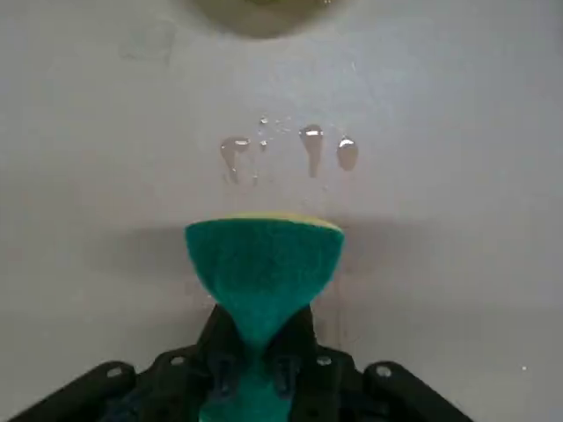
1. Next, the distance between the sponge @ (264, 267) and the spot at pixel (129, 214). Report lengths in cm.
Between the sponge @ (264, 267) and the spot at pixel (129, 214), the distance is 12.1 centimetres.
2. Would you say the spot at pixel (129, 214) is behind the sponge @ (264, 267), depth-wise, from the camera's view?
yep
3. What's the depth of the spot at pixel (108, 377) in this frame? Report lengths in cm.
Along the camera's viewing axis, the spot at pixel (108, 377) is 9.2 centimetres out.
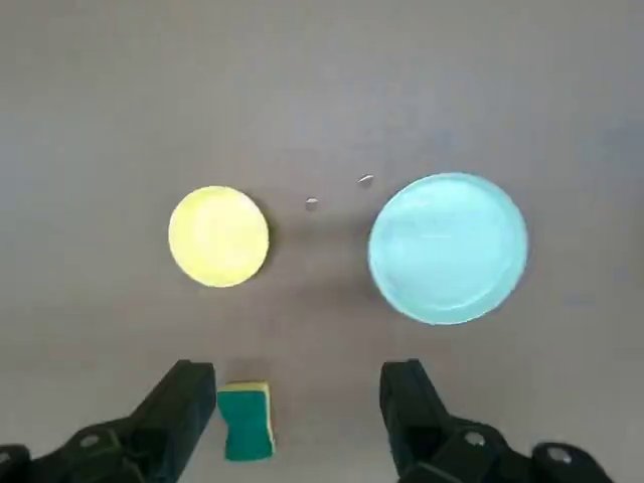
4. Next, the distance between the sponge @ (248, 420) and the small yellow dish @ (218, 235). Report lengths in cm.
Between the sponge @ (248, 420) and the small yellow dish @ (218, 235), the distance is 24.8 centimetres.
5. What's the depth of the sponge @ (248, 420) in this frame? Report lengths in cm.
Along the camera's viewing axis, the sponge @ (248, 420) is 51.6 centimetres out.
